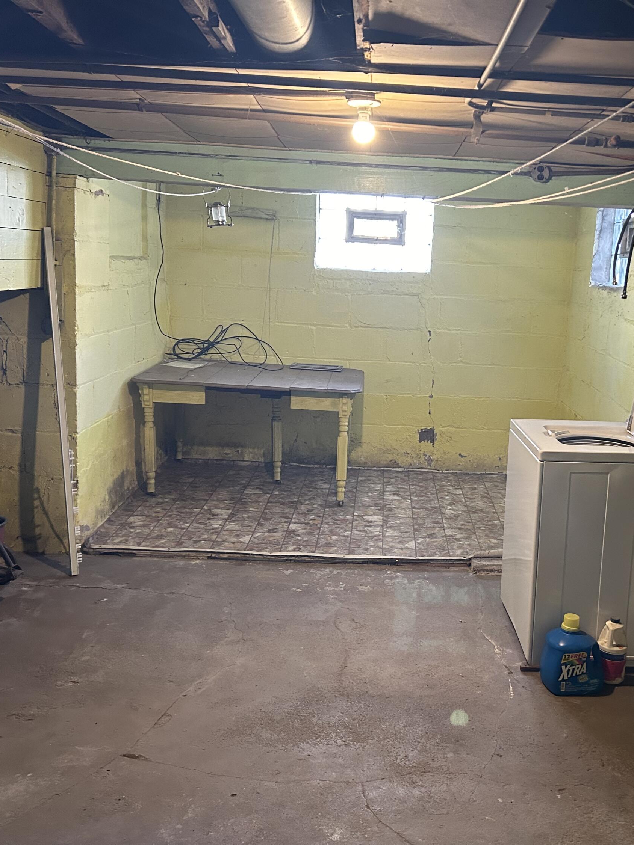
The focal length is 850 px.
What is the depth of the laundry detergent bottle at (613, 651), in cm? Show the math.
Edge pixels: (609, 618), (619, 684)
Actual span ≈ 26.5 cm
Span in the image = √((619 − 609)² + (684 − 618)²) = 67 px
Distance from the camera = focal length × actual span / span in the image = 850 × 26.5 / 67 = 336.2 cm
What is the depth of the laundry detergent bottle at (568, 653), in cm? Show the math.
Edge pixels: (570, 612), (570, 695)
Actual span ≈ 32.2 cm
Span in the image = 695 − 612 = 83 px
Distance from the camera = focal length × actual span / span in the image = 850 × 32.2 / 83 = 329.8 cm
